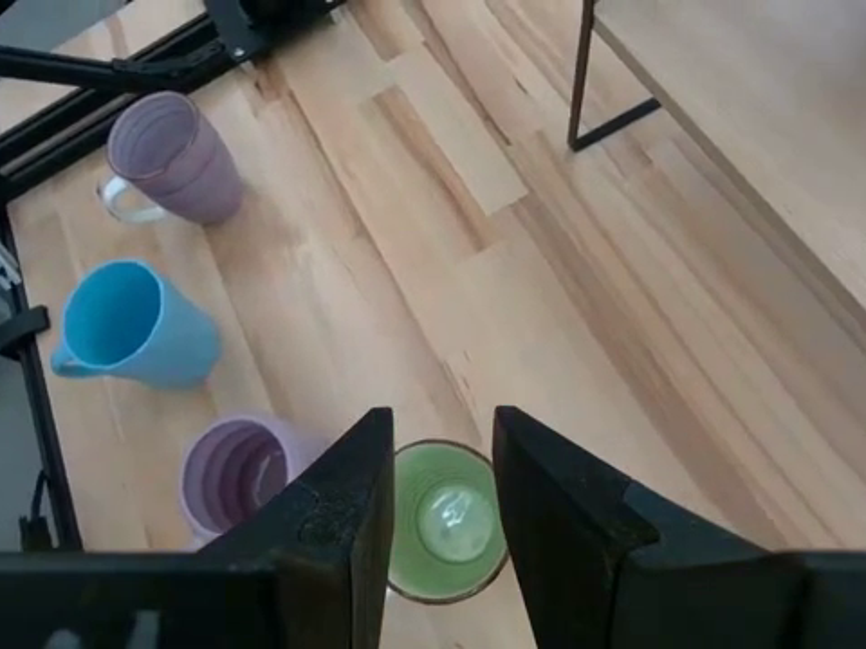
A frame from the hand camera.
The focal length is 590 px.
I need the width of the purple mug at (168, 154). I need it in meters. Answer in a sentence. A gripper closing on the purple mug at (168, 154) needs an opening of about 0.100 m.
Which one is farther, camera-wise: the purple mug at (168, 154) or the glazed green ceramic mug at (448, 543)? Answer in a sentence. Given the purple mug at (168, 154) and the glazed green ceramic mug at (448, 543), the farther one from the lens is the purple mug.
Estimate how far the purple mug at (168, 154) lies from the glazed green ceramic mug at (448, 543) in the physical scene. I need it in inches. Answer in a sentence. The distance of the glazed green ceramic mug at (448, 543) from the purple mug at (168, 154) is about 15.4 in.
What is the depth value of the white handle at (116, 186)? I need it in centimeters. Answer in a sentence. The camera sees the white handle at (116, 186) at a depth of 49.1 cm.
